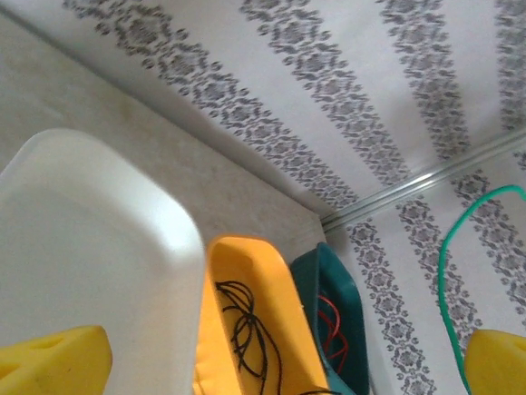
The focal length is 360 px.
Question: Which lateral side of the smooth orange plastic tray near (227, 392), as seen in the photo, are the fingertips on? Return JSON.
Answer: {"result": "right"}

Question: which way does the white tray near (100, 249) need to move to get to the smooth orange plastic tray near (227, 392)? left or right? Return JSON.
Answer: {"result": "right"}

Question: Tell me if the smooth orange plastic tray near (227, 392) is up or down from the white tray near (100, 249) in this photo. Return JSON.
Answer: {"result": "down"}

